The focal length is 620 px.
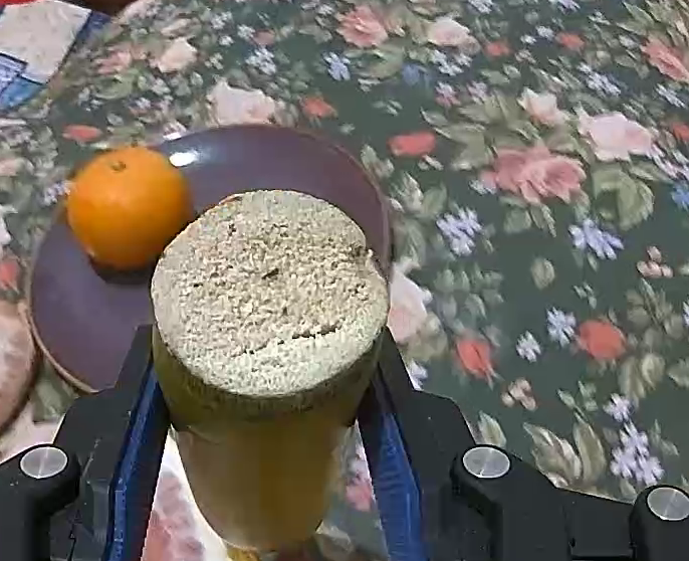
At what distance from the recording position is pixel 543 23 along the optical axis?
457 millimetres

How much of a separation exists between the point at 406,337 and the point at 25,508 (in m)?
0.226

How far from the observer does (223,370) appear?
8.1cm

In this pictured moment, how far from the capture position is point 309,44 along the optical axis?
1.541 feet

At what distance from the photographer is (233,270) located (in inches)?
3.45

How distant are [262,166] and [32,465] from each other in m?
0.303

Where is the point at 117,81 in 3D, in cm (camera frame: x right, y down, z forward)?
(-20.9, -18.2, 52.6)

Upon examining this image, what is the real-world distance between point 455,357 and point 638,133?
21.7 centimetres

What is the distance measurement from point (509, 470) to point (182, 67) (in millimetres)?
518

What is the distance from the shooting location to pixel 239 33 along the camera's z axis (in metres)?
0.504

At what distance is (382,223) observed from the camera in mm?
310

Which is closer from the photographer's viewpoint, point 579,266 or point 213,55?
point 579,266

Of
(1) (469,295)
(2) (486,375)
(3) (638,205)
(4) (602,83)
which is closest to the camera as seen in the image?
(2) (486,375)

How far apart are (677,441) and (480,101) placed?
258 mm

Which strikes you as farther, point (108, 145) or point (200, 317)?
point (108, 145)

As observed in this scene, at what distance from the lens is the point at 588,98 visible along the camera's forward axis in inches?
15.66

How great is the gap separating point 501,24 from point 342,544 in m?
0.411

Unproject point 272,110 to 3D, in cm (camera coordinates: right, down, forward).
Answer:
(-5.0, -11.9, 42.4)

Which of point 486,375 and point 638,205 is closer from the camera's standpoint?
point 486,375

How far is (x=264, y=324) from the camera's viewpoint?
8.4 centimetres

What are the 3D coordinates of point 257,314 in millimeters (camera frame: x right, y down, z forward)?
(-12, 5, 85)

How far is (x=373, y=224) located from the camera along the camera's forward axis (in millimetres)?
311

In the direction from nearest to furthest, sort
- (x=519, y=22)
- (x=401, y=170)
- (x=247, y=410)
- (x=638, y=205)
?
(x=247, y=410), (x=638, y=205), (x=401, y=170), (x=519, y=22)
